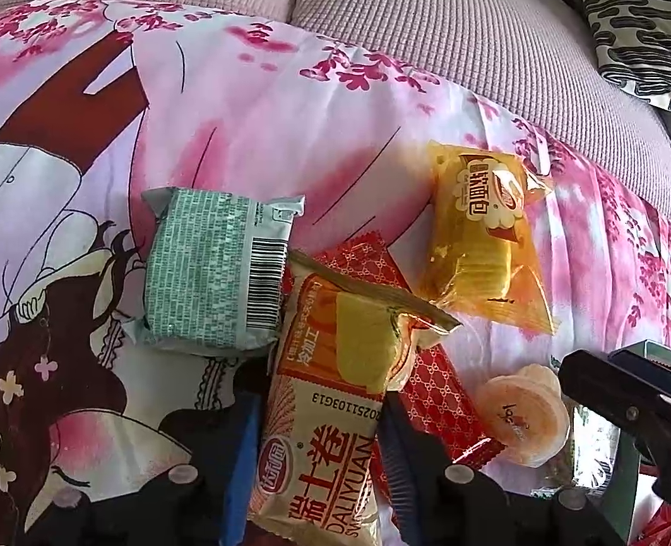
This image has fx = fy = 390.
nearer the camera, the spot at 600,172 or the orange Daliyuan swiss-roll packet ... The orange Daliyuan swiss-roll packet
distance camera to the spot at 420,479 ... 7.3 cm
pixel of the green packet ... 214,280
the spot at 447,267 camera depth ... 15.1 cm
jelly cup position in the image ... 526,419
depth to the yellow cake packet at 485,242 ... 14.8 cm
